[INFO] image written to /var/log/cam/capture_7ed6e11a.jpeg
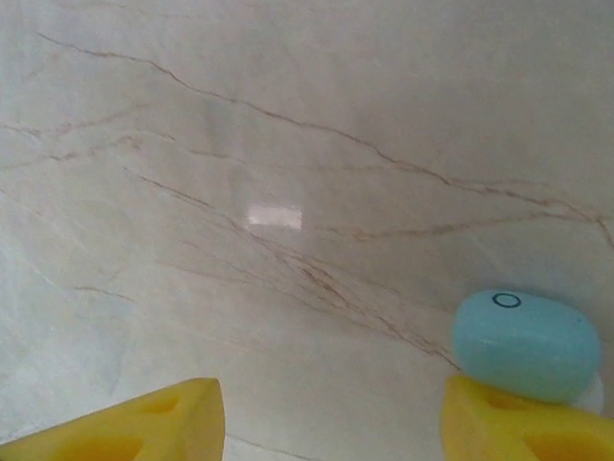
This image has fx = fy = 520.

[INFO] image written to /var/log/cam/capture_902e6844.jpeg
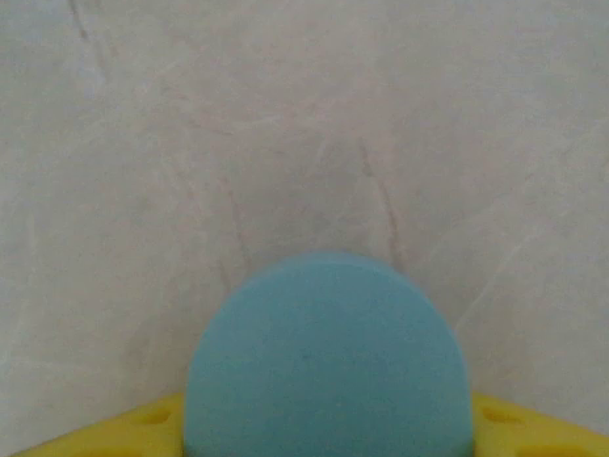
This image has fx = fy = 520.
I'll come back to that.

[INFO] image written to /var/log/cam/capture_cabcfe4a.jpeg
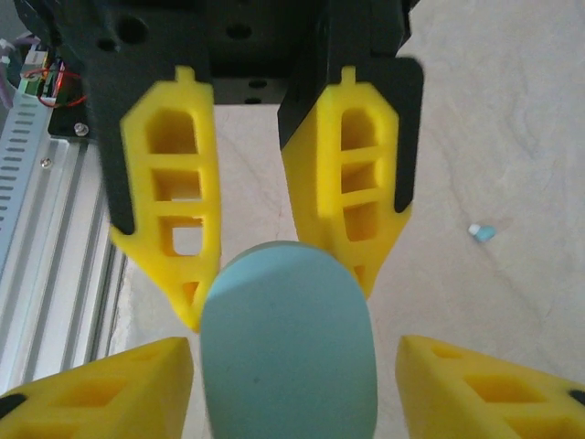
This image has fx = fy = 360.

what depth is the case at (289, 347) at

3 in.

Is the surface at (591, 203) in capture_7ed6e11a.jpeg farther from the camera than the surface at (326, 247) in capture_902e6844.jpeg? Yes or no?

No.

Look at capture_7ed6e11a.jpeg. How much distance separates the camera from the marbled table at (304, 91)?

3 in.

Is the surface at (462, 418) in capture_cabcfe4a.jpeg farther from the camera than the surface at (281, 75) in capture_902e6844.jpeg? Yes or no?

No.

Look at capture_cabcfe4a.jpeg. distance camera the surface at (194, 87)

3 in.

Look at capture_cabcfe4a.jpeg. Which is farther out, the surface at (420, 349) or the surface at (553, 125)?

The surface at (553, 125).

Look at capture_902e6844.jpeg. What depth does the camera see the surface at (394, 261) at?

4 in.

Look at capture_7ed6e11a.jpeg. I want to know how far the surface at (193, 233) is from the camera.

4 in.

